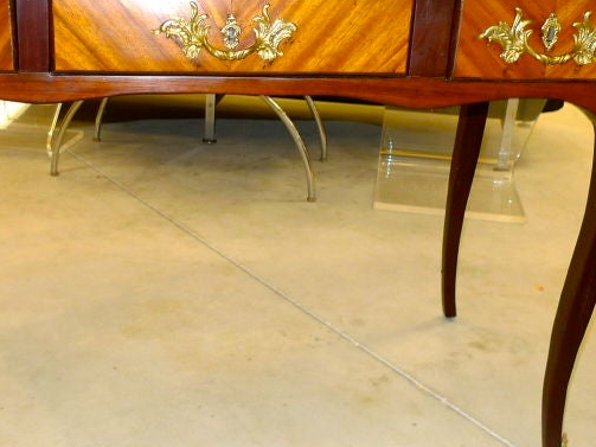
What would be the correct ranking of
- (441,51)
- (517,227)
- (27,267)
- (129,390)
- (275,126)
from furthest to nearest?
(275,126) → (517,227) → (27,267) → (129,390) → (441,51)

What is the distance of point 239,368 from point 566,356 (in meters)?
0.55

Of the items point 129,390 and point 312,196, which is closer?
point 129,390

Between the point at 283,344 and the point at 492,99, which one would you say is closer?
the point at 492,99

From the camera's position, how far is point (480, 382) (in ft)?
4.99

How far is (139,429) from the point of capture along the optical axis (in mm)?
1296

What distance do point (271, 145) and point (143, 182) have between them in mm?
585

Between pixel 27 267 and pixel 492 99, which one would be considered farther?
pixel 27 267

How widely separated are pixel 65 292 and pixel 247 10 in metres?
0.95

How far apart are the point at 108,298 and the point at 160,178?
0.81m

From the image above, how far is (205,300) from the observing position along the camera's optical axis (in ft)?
5.70

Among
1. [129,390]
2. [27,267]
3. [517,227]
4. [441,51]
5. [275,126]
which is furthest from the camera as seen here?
[275,126]

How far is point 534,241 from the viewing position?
2195 mm

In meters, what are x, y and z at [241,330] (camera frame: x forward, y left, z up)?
(1.63, 0.11, -0.21)

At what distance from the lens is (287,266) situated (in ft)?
6.34

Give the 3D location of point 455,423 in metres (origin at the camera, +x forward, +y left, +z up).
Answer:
(1.39, -0.25, -0.32)

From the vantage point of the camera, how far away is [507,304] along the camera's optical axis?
1832 mm

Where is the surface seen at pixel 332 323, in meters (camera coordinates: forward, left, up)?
(1.68, -0.07, -0.20)

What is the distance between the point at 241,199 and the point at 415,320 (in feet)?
2.55

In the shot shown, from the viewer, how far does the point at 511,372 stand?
5.11 ft

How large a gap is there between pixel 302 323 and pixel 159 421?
1.44 ft

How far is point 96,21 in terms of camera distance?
94 centimetres

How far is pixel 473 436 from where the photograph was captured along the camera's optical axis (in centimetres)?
136
